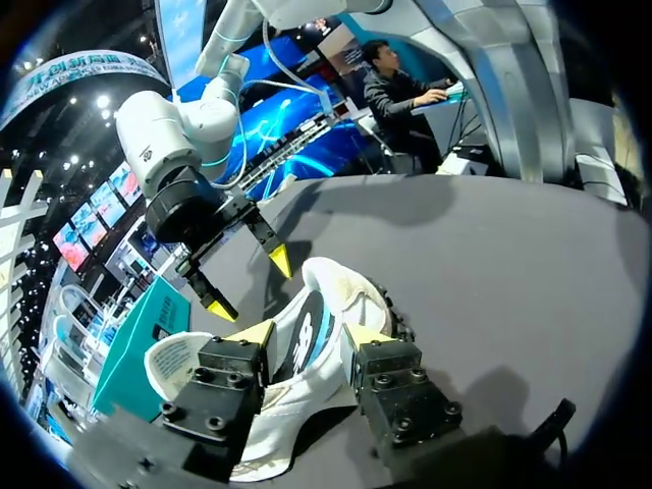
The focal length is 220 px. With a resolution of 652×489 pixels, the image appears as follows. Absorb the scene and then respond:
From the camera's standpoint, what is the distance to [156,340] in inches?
12.19

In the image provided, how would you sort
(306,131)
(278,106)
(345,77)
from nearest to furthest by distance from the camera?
(278,106), (306,131), (345,77)

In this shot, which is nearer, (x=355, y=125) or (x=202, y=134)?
(x=202, y=134)

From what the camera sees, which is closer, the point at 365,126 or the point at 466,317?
the point at 466,317

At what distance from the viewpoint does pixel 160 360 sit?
10.0 centimetres

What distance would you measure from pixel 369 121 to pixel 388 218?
56.37 inches

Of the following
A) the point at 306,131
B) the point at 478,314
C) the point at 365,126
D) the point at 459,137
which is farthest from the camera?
the point at 306,131

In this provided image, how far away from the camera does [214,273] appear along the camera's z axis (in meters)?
0.66

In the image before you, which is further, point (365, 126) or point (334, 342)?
point (365, 126)

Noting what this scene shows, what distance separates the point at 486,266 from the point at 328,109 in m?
2.42

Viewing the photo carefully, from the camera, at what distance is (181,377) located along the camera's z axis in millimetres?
113

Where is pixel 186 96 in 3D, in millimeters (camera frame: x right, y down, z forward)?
(-1343, -1502, 1501)

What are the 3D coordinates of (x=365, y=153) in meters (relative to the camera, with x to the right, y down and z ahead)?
(0.618, -1.206, 2.658)

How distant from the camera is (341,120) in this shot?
7.866 ft

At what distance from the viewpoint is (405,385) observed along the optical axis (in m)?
0.06

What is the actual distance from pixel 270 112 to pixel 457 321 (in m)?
2.58

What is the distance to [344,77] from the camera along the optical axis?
3.66m

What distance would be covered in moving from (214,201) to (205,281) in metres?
0.10

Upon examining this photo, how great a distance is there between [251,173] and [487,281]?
7.826 feet

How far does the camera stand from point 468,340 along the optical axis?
14.0 cm

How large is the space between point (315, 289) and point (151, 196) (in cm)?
24.0

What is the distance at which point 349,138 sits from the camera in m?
2.51

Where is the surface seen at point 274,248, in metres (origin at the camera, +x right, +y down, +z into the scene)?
(-0.049, 0.005, 0.236)
